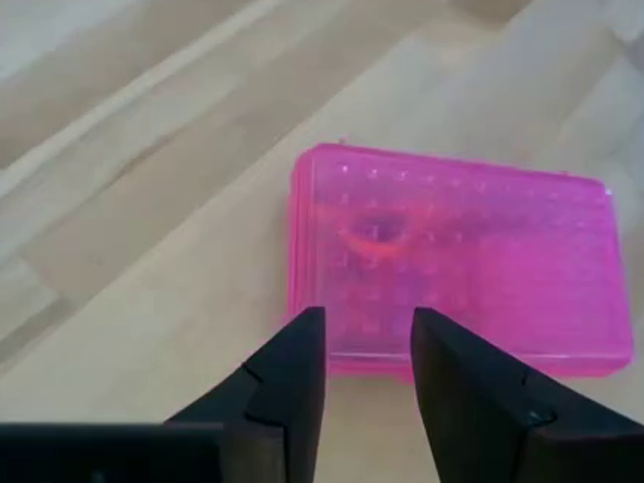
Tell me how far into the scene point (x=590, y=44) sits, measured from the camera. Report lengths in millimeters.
436 millimeters
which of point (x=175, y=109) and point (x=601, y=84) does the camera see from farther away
point (x=601, y=84)
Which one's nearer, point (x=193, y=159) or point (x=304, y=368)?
point (x=304, y=368)
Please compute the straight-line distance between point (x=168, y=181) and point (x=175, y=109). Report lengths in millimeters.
52 millimeters
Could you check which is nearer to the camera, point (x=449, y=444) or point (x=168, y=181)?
point (x=449, y=444)
